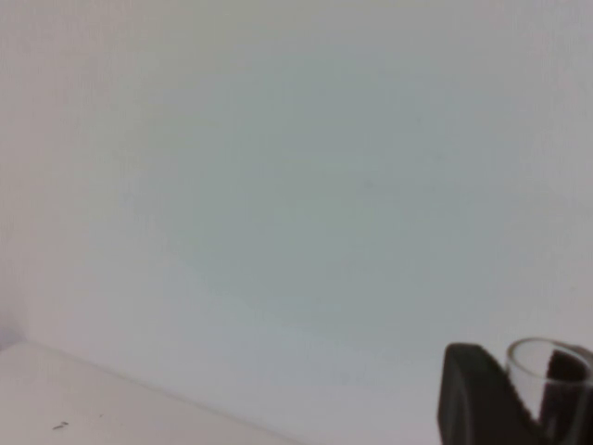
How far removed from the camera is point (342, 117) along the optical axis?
14.31 inches

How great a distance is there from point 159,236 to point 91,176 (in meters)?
0.077

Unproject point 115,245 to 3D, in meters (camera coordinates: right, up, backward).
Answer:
(-0.152, -0.014, -0.493)

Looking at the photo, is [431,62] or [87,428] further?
[87,428]

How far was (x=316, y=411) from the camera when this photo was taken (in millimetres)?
458

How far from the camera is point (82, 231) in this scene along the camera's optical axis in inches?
19.75

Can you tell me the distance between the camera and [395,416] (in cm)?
42.7

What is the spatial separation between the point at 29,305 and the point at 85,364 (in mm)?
81

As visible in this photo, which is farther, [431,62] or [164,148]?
[164,148]

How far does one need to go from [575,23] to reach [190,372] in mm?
397

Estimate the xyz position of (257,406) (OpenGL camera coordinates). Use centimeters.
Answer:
(-2.7, -15.3, -48.4)

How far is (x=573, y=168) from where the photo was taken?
1.041 feet

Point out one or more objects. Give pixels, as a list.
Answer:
- clear glass tube (548, 360)

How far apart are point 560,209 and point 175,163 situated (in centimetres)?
26.9

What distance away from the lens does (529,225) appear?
0.339 metres

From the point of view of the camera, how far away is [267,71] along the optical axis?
37.4 centimetres

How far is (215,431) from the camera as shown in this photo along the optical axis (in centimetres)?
48.1
